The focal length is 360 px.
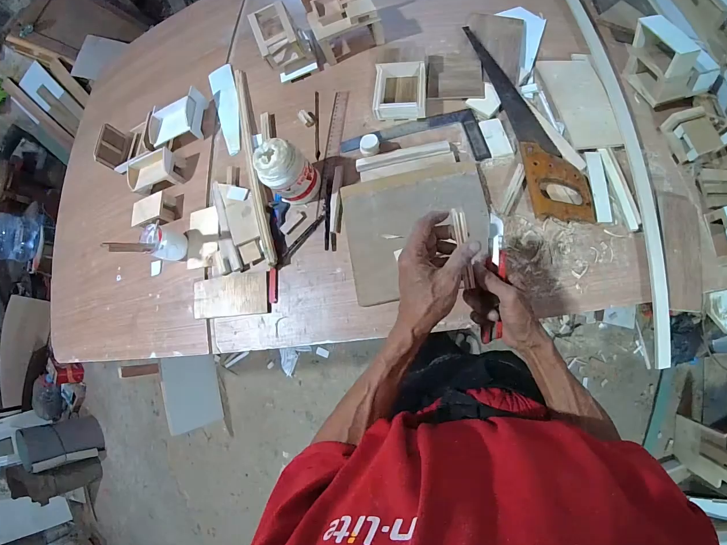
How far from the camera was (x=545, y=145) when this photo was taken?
1.740ft

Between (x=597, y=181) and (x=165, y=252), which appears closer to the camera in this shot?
(x=597, y=181)

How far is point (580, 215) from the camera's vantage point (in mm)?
500

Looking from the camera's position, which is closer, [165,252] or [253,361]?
[165,252]

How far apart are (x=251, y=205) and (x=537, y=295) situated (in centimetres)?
54.0

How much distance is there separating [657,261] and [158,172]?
3.321 ft

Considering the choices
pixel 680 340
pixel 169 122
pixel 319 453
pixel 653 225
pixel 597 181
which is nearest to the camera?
pixel 319 453

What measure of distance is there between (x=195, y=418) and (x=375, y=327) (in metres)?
1.02

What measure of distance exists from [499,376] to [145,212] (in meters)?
0.77

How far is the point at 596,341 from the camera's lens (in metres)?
1.15

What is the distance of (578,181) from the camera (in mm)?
508

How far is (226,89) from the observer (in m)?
0.75

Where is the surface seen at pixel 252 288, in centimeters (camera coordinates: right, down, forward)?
(-20.6, 2.6, 63.6)

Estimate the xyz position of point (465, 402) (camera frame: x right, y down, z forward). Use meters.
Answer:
(0.121, 0.157, 0.394)

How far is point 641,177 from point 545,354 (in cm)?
38.7

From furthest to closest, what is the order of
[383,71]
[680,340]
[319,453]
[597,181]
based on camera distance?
1. [680,340]
2. [383,71]
3. [597,181]
4. [319,453]

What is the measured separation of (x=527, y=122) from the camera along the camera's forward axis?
54.6 cm

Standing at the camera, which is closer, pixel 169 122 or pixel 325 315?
pixel 325 315

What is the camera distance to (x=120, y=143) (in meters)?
0.80

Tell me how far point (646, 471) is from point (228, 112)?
0.97 m

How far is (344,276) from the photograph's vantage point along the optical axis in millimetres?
601

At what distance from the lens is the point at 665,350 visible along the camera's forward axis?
41.4 centimetres

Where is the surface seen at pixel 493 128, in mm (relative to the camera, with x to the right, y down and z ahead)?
(227, -267, 573)
